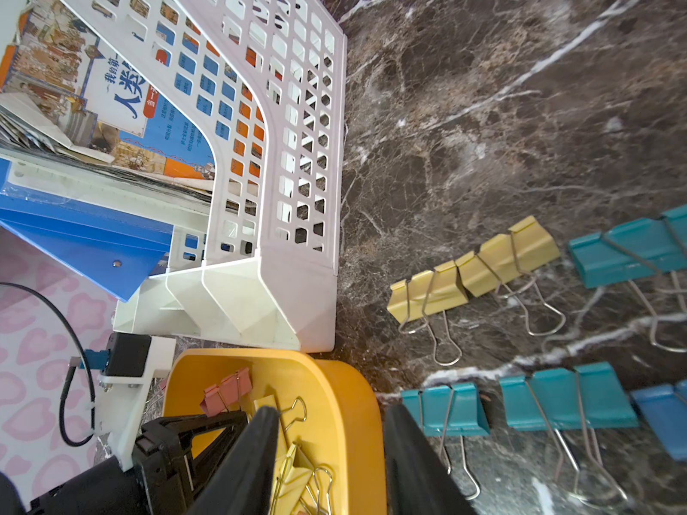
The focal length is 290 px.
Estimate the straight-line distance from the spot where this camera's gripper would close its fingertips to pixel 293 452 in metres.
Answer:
0.189

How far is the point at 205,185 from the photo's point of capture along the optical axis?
27.5cm

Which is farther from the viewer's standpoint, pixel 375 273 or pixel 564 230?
pixel 375 273

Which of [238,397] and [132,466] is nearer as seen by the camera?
[132,466]

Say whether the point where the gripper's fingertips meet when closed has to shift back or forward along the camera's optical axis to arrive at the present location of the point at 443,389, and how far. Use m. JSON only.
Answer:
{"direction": "forward", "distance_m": 0.099}

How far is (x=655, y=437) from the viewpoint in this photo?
0.142 m

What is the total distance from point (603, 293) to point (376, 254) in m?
0.143

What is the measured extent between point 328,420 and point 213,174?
0.244 meters

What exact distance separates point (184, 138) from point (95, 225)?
117 millimetres

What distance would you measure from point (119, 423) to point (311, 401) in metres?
0.151

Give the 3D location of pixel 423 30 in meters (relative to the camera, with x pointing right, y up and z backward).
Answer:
(0.071, 0.190, -0.265)

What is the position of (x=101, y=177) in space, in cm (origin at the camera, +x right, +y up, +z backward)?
(-20.9, 6.5, -23.6)

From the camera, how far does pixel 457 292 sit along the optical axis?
190mm

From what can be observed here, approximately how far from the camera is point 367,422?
0.630ft

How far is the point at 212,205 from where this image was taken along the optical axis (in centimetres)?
26.2

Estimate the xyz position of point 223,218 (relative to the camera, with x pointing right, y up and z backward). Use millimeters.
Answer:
(-115, 34, -269)

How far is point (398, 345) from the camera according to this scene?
22.3 centimetres

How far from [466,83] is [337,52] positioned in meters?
0.151

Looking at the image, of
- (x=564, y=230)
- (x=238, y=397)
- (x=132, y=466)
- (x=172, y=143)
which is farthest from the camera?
(x=238, y=397)

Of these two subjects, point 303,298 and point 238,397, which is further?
point 238,397

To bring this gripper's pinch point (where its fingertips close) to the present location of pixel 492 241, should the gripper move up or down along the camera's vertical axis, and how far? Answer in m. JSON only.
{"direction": "up", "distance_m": 0.060}

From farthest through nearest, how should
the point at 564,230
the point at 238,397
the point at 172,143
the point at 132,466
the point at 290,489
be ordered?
the point at 238,397
the point at 172,143
the point at 290,489
the point at 132,466
the point at 564,230

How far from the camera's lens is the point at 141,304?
1.117ft

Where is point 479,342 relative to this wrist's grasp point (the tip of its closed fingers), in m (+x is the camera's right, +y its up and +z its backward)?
(0.092, 0.000, -0.097)

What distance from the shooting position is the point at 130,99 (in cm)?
24.6

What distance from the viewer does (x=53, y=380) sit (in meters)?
0.586

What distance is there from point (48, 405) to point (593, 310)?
35.68 inches
